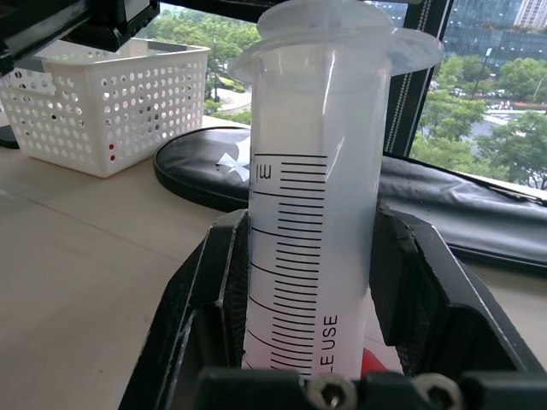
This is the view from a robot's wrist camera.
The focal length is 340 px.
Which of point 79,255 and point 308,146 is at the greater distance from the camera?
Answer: Point 79,255.
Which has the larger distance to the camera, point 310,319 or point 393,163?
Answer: Point 393,163.
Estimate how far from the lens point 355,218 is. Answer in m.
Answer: 0.086 meters.
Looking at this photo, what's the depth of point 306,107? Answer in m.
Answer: 0.083 meters.
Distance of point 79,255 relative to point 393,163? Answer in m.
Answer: 0.347 meters.
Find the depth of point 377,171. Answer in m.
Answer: 0.090 meters.
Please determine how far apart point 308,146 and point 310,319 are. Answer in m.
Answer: 0.045 meters.
